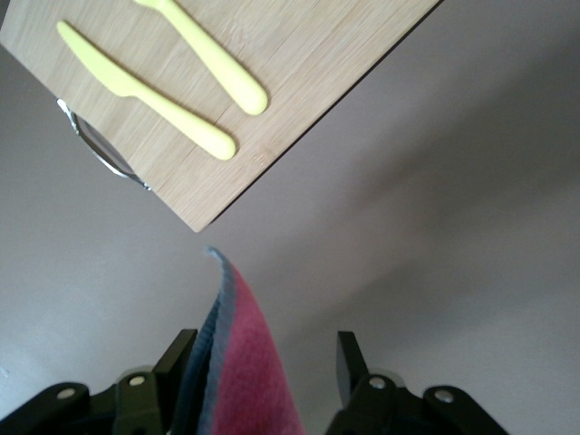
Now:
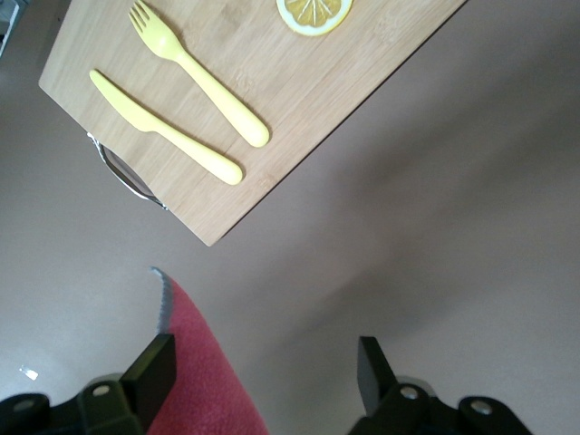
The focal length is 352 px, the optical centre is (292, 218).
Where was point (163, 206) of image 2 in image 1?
[145, 185]
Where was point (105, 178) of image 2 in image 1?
[80, 152]
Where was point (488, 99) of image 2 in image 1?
[531, 56]
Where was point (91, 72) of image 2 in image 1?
[60, 25]
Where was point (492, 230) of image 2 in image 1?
[525, 216]
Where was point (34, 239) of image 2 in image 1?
[3, 223]
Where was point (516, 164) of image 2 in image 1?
[559, 137]
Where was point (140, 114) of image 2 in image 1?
[116, 75]
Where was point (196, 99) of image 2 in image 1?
[182, 57]
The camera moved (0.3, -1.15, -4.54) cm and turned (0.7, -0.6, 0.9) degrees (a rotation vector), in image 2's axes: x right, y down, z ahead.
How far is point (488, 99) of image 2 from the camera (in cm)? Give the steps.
Same point in image 1: (531, 56)
Lens distortion: small
With the camera's turn undone = (531, 56) rotated by (-0.7, 0.6, -0.9) degrees = (533, 56)
Parallax in x = 533 − 488 = 45 px
Pixels from centre = 533 − 292 = 241 px
Depth = (focal length × move right − pixels from centre × move ahead) ÷ parallax = (352 × 0.3 − 241 × (-4.54)) ÷ 45 = (105.6 − (-1094.14)) ÷ 45 = 1199.74 ÷ 45 = 26.7 cm
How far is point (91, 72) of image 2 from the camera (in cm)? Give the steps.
Same point in image 1: (60, 25)
Lens distortion: small
With the camera's turn undone = (60, 25) rotated by (-0.7, 0.6, -0.9) degrees = (64, 35)
Parallax in y = 35 − 72 = -37 px
Pixels from centre = 35 − 218 = -183 px
Depth = (focal length × move down − pixels from centre × move ahead) ÷ parallax = (352 × (-1.15) − (-183) × (-4.54)) ÷ (-37) = (-404.8 − 830.82) ÷ (-37) = -1235.62 ÷ (-37) = 33.4 cm
